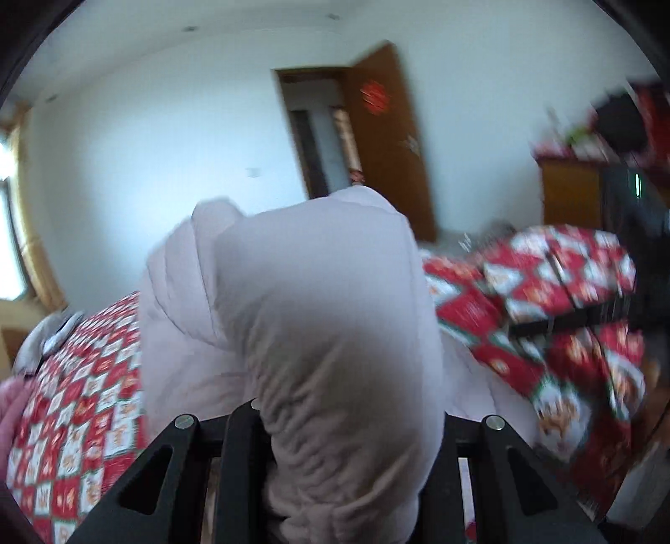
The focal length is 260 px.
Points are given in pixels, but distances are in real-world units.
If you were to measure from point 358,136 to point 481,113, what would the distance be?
124.9 cm

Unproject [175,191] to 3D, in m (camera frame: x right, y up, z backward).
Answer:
(-1.211, 0.702, -1.544)

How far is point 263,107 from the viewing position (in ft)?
5.449

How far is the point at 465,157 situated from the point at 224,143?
69.88 inches

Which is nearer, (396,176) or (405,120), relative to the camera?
(405,120)

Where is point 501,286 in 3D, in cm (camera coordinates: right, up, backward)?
(22.5, -0.2, -29.6)

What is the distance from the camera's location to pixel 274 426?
6.1 centimetres

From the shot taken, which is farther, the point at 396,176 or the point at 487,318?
the point at 396,176

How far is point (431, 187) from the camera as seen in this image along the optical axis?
1820mm

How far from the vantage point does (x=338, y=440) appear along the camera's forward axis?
0.176 ft

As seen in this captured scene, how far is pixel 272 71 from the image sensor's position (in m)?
1.577

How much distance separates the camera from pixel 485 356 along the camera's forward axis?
8.64 inches

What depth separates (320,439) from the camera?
55mm

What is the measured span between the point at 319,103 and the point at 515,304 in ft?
12.762

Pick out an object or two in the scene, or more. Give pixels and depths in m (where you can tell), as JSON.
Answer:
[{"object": "bunched quilt", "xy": [561, 293]}, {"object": "wooden cabinet", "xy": [569, 193]}, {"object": "open brown door", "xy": [385, 138], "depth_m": 1.862}, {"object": "pale pink puffy jacket", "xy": [292, 301], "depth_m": 0.060}]

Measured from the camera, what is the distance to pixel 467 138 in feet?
4.369

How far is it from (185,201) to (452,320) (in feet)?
6.426
